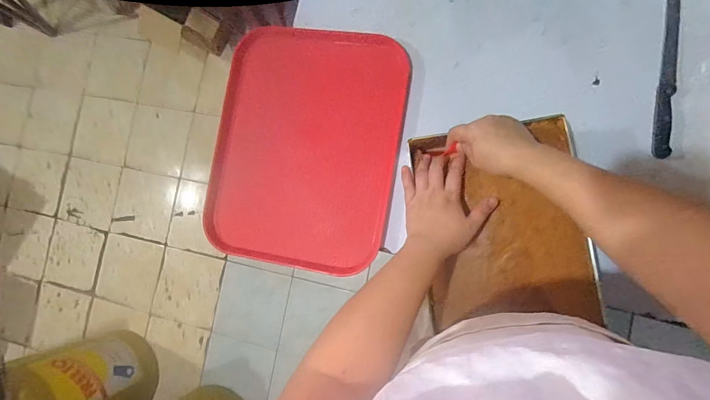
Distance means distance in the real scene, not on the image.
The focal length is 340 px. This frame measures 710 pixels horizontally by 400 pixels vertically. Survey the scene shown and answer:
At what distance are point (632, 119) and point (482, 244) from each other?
34.8 centimetres

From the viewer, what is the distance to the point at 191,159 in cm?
157.6

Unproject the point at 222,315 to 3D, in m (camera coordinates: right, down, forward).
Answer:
(-0.572, 0.495, 1.476)

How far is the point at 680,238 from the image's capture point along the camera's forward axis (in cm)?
32.6

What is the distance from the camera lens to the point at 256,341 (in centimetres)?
144.4

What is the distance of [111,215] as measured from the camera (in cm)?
164.4

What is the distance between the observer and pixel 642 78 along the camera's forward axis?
57.9 centimetres

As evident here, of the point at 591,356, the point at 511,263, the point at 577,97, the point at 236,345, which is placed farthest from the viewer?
the point at 236,345

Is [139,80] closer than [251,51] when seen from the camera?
No

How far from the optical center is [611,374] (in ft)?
0.628

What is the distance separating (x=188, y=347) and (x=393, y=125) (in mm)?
1428

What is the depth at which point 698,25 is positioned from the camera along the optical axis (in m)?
0.569

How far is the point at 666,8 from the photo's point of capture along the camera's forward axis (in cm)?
57.5

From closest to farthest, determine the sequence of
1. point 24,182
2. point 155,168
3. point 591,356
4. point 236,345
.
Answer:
1. point 591,356
2. point 236,345
3. point 155,168
4. point 24,182

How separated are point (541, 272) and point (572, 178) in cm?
19.4

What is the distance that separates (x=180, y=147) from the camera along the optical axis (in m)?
1.581

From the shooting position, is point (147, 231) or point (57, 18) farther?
point (57, 18)

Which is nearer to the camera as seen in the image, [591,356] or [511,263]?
[591,356]

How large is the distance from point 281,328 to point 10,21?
82.19 inches

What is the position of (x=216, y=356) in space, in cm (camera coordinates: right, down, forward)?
(-58.1, 65.8, 144.1)

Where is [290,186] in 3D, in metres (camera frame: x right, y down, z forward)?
(-0.128, -0.027, 0.677)

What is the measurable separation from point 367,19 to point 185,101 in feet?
3.983

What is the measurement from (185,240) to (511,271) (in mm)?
1408
